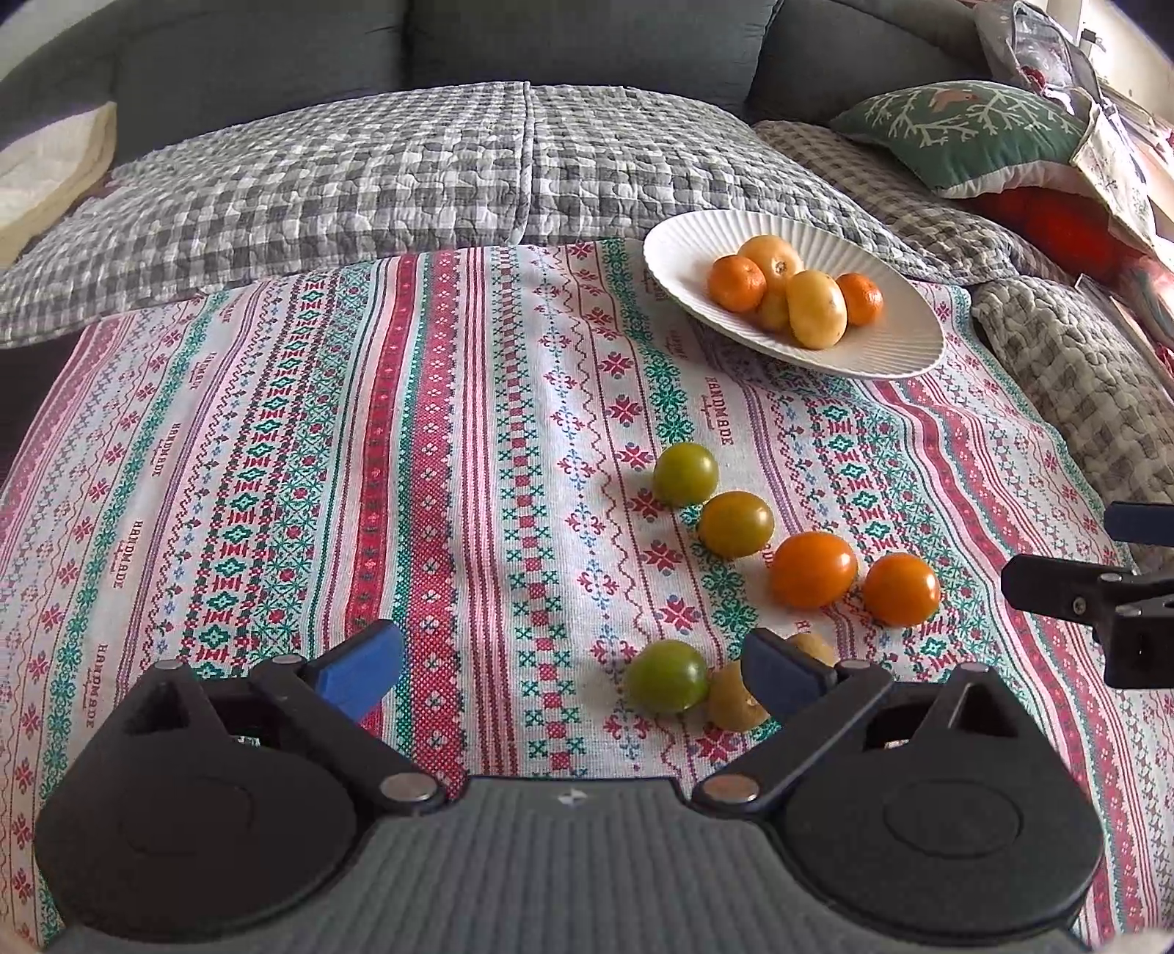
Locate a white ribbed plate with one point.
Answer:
x=881, y=353
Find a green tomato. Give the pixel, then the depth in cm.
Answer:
x=666, y=676, 17.6 centimeters
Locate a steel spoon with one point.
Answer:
Steel spoon not visible.
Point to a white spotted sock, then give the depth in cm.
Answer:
Not visible.
